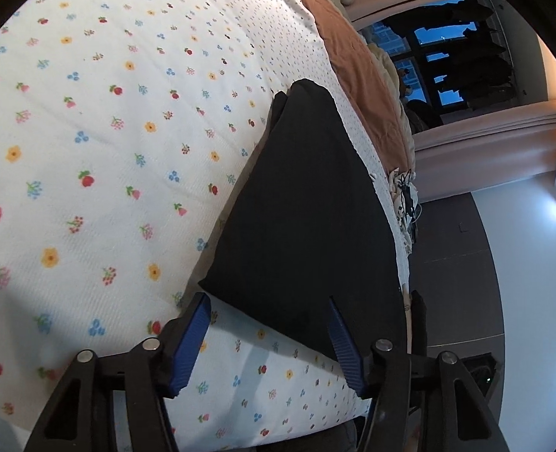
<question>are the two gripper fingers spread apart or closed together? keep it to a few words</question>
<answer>spread apart</answer>
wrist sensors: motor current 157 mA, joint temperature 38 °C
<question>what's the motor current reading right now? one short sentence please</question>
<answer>the motor current is 157 mA.</answer>
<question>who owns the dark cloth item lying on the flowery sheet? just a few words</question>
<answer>can't tell from the photo</answer>
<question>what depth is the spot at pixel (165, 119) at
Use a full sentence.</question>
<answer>In this image, the depth of the spot at pixel (165, 119) is roughly 4.4 inches.</answer>
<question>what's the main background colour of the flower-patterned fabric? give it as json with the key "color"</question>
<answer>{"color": "white"}</answer>
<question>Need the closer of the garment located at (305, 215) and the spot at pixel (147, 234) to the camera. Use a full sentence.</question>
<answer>For the garment located at (305, 215) versus the spot at pixel (147, 234), closer to the camera is the spot at pixel (147, 234).</answer>
